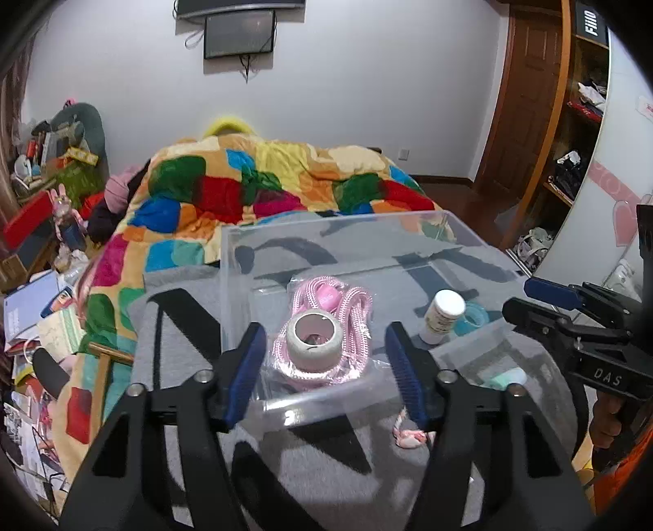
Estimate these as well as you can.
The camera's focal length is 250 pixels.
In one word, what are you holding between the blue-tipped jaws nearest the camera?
Nothing

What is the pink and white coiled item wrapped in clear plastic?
A bundle of rope or cord

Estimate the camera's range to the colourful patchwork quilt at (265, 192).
66.1 cm

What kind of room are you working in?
You are in a cluttered room that looks like a bedroom.

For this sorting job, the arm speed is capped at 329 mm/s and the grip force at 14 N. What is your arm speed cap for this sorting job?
329 mm/s

